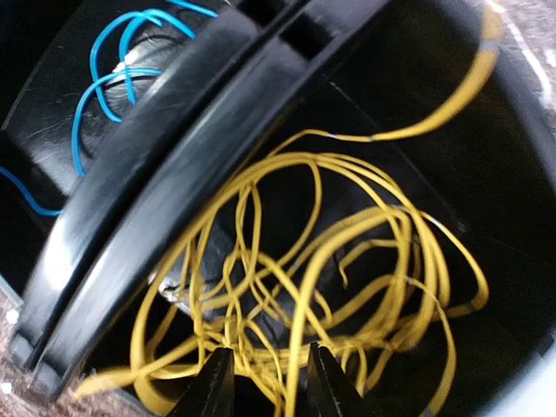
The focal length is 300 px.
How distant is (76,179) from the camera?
120 millimetres

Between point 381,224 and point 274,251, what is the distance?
0.050 meters

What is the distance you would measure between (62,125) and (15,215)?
0.169ft

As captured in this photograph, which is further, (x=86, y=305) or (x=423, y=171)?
(x=423, y=171)

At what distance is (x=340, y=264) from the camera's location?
13.2cm

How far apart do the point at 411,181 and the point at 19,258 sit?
0.594ft

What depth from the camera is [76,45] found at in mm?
110

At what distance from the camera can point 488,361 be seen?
2.74 inches

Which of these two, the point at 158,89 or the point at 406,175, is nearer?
the point at 158,89

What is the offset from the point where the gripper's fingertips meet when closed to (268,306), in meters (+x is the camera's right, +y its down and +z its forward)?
(-0.001, -0.007, 0.039)

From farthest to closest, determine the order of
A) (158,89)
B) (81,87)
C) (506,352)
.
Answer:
(81,87) > (506,352) > (158,89)

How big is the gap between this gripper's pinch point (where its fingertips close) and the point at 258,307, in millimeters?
40

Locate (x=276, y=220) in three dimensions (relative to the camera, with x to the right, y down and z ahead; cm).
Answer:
(0.3, 0.5, 12.9)

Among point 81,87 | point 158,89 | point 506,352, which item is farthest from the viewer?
point 81,87

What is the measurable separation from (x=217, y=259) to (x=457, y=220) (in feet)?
0.383

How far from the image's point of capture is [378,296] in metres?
0.134

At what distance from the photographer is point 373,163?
12.5 centimetres

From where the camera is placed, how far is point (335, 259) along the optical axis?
5.22 inches

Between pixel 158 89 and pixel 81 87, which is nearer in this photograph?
pixel 158 89

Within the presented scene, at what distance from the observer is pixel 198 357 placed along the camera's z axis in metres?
0.114

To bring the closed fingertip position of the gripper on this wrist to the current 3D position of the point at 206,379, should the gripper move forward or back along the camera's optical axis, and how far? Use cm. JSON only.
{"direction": "back", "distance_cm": 2.2}

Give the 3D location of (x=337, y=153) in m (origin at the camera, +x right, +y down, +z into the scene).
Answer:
(0.029, -0.024, 0.124)

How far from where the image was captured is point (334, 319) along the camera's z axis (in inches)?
5.33

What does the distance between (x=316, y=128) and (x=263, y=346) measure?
10.4 cm

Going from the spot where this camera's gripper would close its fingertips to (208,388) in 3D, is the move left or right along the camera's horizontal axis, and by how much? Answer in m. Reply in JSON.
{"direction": "left", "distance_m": 0.017}

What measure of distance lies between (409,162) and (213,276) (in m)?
0.103

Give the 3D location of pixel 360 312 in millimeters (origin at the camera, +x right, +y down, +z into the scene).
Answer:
(44, 50, 135)
